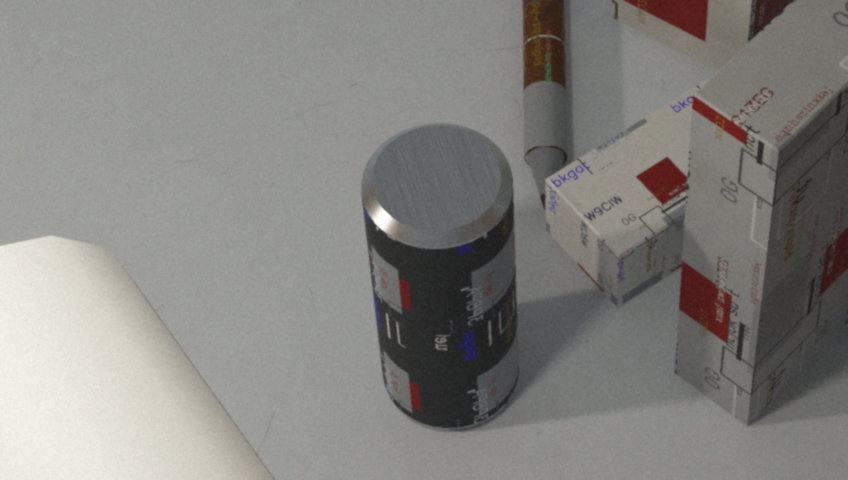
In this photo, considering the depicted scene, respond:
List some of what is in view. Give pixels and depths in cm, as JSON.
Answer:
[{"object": "can", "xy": [443, 273], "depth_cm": 89.8}]

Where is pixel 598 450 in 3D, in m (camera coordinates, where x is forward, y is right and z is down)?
(0.986, 0.067, 0.080)

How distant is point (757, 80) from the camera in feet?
2.804

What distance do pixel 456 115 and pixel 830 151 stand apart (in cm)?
23.6

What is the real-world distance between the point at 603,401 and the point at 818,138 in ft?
0.585

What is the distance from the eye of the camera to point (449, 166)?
89.8 cm

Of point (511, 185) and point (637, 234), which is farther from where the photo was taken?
point (637, 234)

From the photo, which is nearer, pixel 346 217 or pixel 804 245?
pixel 804 245

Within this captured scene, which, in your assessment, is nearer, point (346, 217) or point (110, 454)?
point (110, 454)

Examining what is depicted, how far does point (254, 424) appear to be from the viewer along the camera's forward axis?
999mm

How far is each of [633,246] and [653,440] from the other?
0.075 m

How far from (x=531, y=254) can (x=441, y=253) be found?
0.154 meters

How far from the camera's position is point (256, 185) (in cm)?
106.2

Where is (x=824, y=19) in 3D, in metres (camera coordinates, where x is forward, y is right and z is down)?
(0.868, 0.135, -0.074)

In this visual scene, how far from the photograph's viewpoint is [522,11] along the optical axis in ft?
3.631

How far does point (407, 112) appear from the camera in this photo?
42.50 inches

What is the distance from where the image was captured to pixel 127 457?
0.596m

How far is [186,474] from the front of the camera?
23.54 inches
